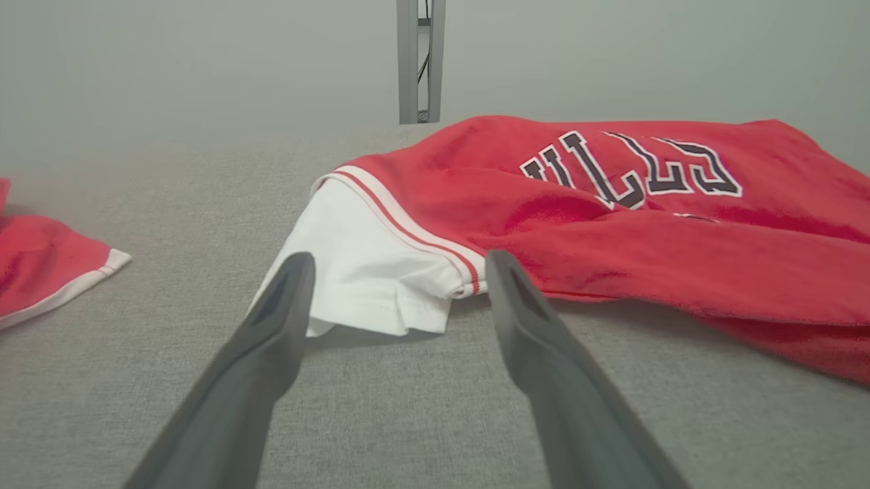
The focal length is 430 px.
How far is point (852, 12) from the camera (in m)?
0.665
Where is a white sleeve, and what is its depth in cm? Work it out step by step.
Pixel: (387, 285)
Endpoints: (291, 233), (423, 330)
Size in the image = sqrt((423 - 291)**2 + (330 - 233)**2) = 164 px
Actual size ~ 8.2 cm
Distance from the camera = focal length * actual size / size in the image = 430 * 8.2 / 164 = 21.5 cm
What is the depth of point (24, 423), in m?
0.173
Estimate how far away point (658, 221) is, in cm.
21.0
